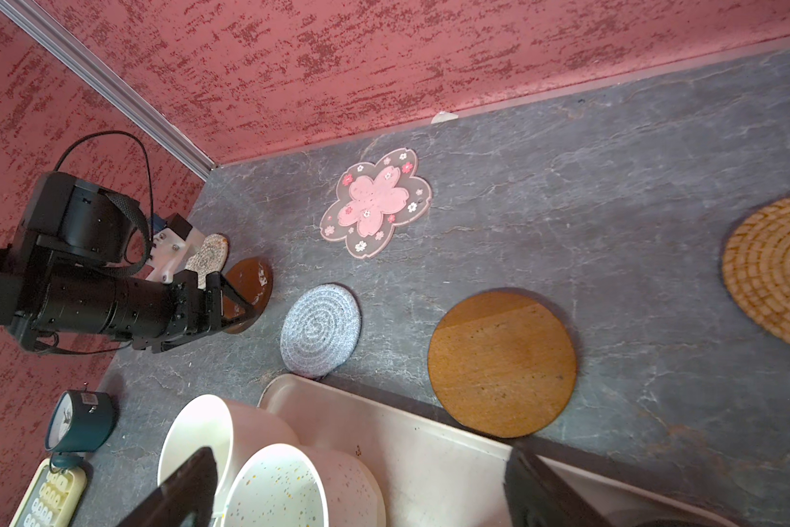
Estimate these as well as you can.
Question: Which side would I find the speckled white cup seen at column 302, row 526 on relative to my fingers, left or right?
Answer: Left.

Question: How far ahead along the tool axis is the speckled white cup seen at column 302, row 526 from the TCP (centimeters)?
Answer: About 9.9 centimeters.

